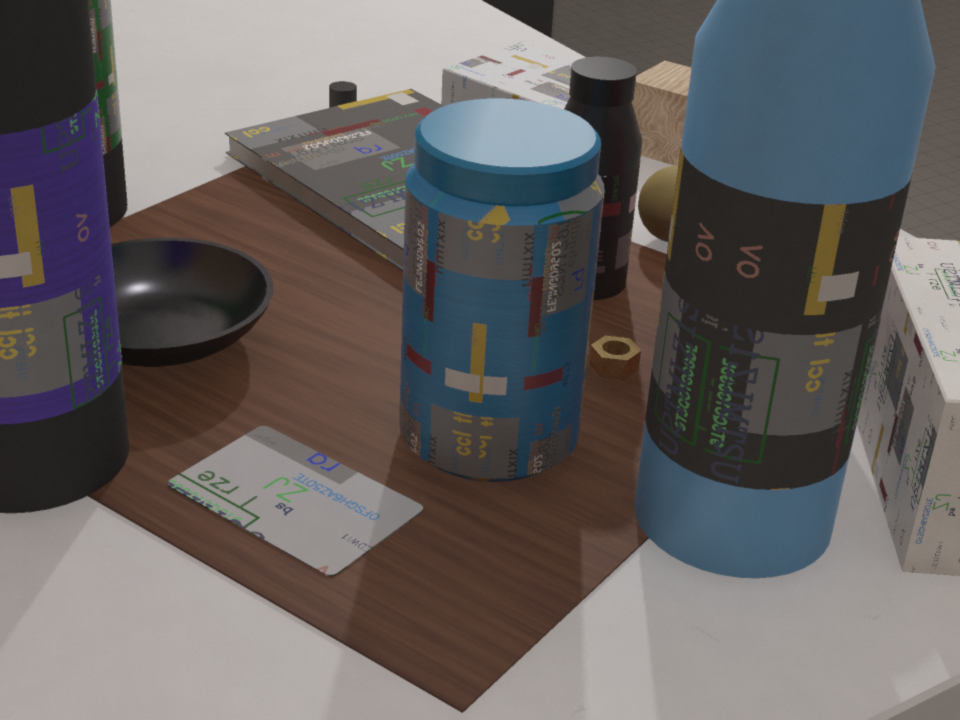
Distance from camera: which is greater, the jar seen at (498, 286) or the bowl seen at (184, 298)?
bowl

distance the cap seen at (342, 93) and point (660, 455)
(Unit: cm) Just the number.
43.2

How far does the camera sit from the cap seen at (342, 93)? (Unit: cm) Just the number.
88.3

